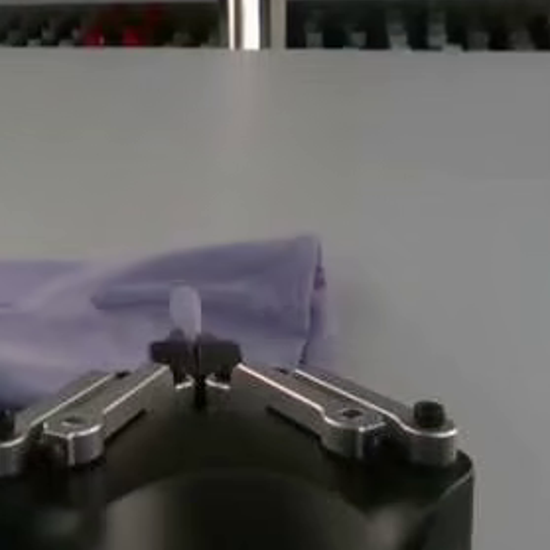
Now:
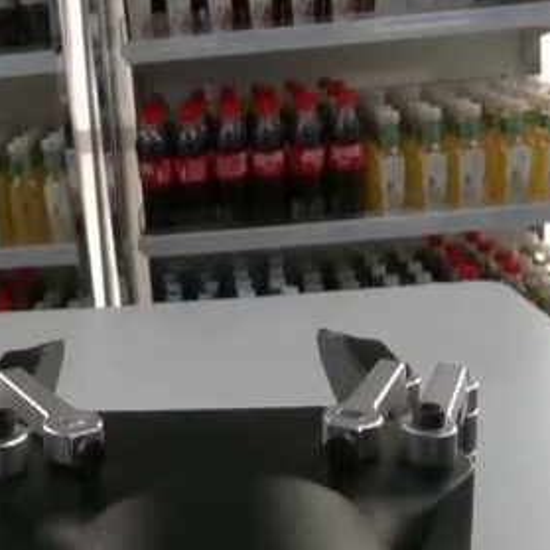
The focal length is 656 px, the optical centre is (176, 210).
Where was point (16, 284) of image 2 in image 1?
[144, 22]
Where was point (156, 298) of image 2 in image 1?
[295, 46]
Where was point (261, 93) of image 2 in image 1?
out of view
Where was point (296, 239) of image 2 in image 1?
out of view
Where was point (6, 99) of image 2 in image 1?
out of view
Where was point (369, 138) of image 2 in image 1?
out of view
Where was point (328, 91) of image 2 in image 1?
out of view
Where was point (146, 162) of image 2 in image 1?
out of view
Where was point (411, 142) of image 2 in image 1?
out of view
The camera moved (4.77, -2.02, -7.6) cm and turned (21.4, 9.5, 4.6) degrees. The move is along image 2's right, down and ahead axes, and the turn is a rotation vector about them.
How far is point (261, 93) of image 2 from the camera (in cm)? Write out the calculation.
In image 1: out of view, so can't triangulate
Depth by eye: about 132.3 cm
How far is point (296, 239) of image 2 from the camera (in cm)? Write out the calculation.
In image 1: out of view, so can't triangulate
Depth by eye: about 120.9 cm
